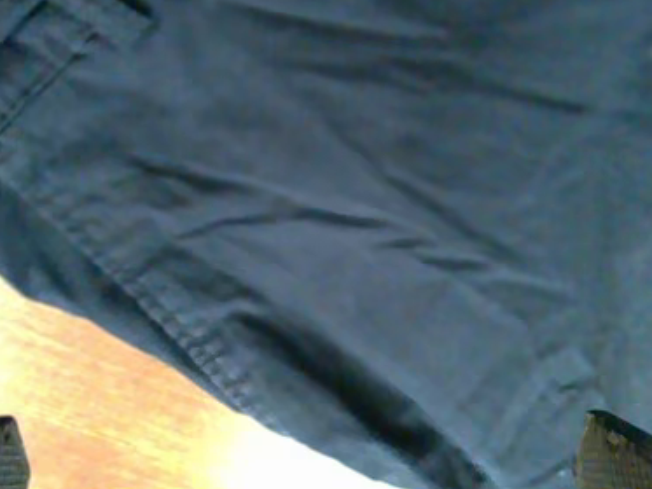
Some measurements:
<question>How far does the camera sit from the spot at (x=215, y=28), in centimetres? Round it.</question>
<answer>18 centimetres</answer>
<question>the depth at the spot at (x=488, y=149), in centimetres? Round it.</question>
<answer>20 centimetres</answer>
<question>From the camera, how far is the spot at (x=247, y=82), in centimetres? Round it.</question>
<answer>18 centimetres</answer>
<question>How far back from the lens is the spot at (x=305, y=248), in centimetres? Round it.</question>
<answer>21 centimetres</answer>
